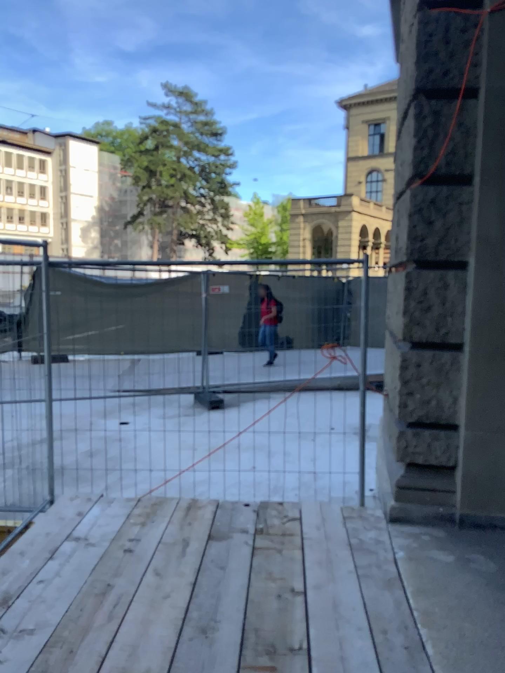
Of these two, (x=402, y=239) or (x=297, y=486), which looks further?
(x=297, y=486)

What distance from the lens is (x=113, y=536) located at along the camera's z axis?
3.32 meters

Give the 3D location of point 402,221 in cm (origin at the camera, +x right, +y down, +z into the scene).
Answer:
(94, -68, 348)

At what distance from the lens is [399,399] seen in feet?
11.7

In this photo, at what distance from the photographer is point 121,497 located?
3.88m

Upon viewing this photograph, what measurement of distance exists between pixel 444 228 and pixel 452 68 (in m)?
0.94

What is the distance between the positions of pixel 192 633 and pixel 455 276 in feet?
8.00

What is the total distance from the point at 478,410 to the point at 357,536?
3.44ft

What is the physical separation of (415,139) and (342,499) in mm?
2813

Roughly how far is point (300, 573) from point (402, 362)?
4.66 feet

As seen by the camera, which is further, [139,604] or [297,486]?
[297,486]

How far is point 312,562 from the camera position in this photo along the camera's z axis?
3051 millimetres

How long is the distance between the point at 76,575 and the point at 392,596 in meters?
1.60

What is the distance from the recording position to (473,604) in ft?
8.72

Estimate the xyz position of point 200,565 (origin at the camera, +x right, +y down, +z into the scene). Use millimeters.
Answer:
(-279, 1276, 3006)

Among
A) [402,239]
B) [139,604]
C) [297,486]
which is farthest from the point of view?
[297,486]

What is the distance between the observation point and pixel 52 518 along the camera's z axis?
3537 millimetres

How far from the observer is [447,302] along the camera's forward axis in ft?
11.2

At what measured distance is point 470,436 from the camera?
3.36m

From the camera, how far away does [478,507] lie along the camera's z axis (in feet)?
11.2

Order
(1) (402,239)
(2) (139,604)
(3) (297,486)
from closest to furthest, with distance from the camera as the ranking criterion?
1. (2) (139,604)
2. (1) (402,239)
3. (3) (297,486)

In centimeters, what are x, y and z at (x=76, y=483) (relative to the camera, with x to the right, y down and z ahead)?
(-129, 114, 410)
